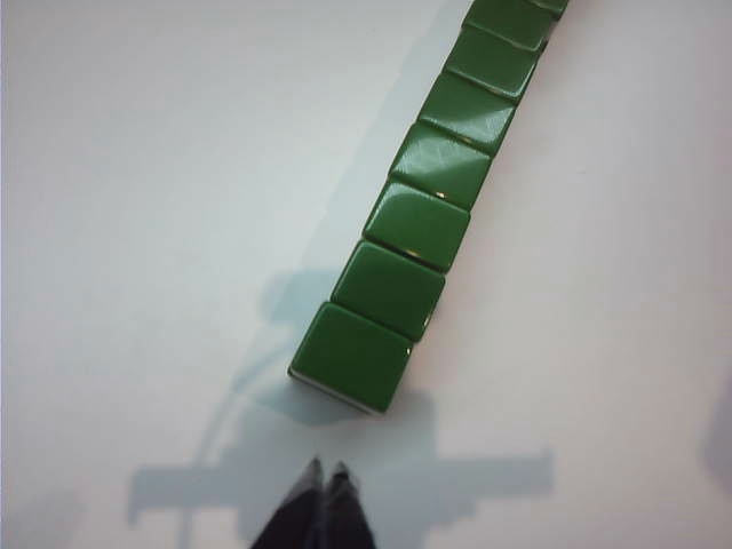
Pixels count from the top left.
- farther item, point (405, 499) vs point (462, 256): Point (462, 256)
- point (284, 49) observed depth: 31.8 cm
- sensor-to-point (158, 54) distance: 30.7 cm
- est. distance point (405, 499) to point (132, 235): 19.0 cm
